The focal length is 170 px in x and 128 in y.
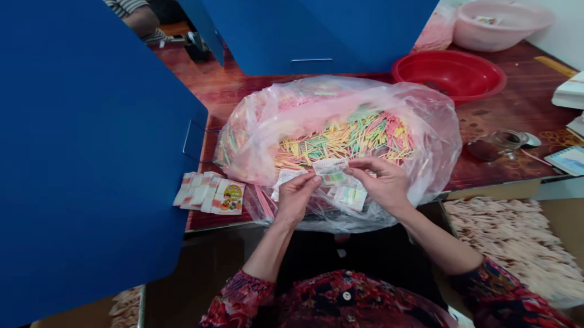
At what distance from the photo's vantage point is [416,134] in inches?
17.06

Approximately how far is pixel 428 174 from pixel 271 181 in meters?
0.388

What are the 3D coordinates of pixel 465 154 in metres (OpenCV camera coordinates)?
(0.479, -0.035, 0.431)

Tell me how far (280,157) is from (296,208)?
216 mm

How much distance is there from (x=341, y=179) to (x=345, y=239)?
35.5cm

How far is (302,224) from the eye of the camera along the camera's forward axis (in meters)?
0.414

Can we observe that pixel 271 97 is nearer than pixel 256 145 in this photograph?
No

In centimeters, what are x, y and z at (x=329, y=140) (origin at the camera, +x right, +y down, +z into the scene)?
(11.1, -9.2, 49.4)

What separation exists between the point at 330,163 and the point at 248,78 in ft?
2.146

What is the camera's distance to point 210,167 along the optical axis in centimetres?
52.8

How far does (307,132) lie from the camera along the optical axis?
467 mm

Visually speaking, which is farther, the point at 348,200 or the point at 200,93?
the point at 200,93

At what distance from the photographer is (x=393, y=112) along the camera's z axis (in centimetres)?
45.1

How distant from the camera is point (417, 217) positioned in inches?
9.59

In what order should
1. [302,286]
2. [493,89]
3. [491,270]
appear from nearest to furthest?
[491,270] < [302,286] < [493,89]

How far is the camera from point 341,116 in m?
0.464

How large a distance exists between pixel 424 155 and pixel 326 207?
12.36 inches

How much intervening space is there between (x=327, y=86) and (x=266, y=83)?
300 millimetres

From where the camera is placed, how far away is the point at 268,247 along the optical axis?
0.957ft

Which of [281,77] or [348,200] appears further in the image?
[281,77]

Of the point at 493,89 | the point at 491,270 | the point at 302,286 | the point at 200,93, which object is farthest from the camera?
the point at 200,93

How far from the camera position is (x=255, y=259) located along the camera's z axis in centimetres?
28.8

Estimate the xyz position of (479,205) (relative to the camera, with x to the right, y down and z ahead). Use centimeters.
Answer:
(58.3, 17.2, 47.9)
